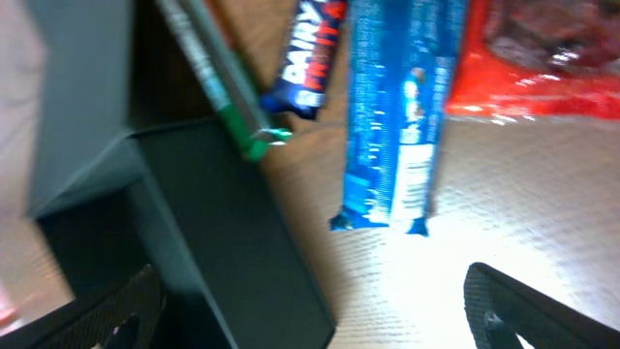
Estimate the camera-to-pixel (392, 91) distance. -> The camera is 0.128 metres from pixel (392, 91).
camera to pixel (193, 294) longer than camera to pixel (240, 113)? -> yes
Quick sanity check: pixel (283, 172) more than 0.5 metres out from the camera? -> no
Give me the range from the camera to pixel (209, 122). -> I'd estimate 0.201 metres.
